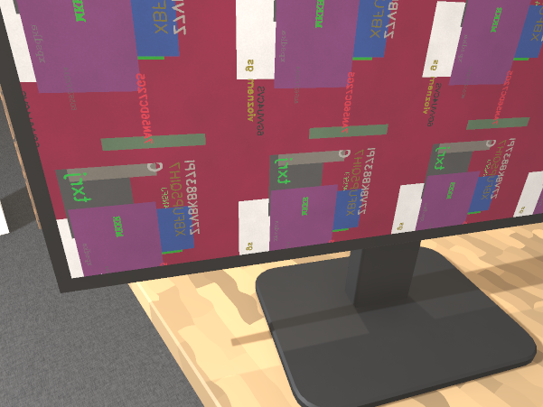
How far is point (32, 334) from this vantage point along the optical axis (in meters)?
1.180

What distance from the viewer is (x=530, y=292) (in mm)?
406

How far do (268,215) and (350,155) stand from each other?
7.1cm

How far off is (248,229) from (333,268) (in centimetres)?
16.8

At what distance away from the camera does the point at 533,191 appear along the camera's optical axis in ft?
1.131

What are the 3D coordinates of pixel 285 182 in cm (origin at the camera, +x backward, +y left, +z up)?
(-27.3, -1.0, 1.4)

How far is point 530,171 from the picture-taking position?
0.333m

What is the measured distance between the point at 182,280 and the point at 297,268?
0.119 metres

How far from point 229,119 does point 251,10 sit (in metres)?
0.062

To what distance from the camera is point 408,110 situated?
0.273 metres

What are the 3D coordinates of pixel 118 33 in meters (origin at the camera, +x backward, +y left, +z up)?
(-0.207, 0.078, 0.087)

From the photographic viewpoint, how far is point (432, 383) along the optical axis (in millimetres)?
296

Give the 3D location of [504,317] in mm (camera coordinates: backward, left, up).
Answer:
(-360, -216, -105)

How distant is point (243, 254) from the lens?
293 millimetres

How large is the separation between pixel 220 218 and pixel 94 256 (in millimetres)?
84

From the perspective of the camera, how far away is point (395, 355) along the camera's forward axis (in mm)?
319

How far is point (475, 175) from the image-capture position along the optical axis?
0.317 metres
